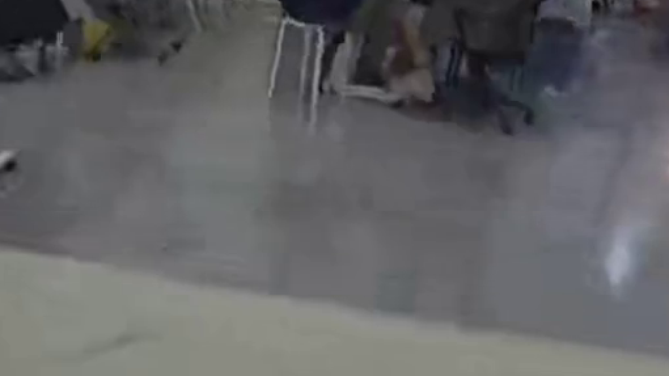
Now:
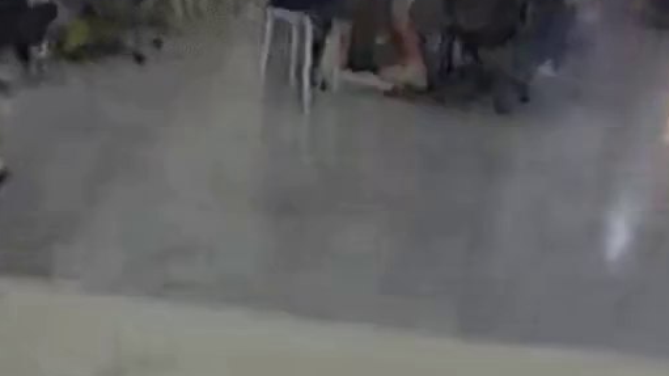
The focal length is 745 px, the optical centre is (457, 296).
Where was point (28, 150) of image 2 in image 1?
[40, 141]
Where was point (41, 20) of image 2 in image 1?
[59, 17]
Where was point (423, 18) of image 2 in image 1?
[433, 34]
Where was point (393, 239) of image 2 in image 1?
[395, 246]
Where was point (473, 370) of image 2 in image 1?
[467, 358]
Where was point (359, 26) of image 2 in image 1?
[370, 39]
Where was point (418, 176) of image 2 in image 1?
[422, 187]
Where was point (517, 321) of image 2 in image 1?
[513, 330]
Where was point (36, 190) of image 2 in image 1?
[47, 181]
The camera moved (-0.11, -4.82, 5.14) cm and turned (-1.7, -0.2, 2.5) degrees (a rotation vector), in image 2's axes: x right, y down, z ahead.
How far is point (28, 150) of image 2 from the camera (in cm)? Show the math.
Match in image 1: (40, 141)
Lens distortion: too large to triangulate
Depth by eye ≈ 277.4 cm
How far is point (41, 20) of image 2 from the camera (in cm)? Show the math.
Match in image 1: (59, 17)
Lens distortion: too large to triangulate
Depth by eye ≈ 333.5 cm
